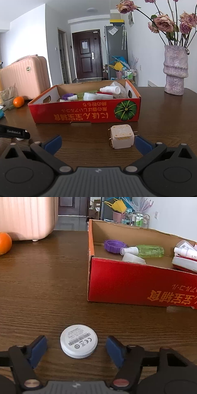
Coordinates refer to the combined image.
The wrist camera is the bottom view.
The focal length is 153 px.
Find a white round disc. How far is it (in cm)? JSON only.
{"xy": [79, 343], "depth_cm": 15.7}
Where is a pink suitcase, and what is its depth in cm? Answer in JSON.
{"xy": [12, 200], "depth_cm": 29.7}
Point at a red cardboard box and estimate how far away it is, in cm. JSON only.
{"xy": [149, 285], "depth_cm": 18.7}
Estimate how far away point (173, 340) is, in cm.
17.1
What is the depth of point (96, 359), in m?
0.155
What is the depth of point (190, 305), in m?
0.207
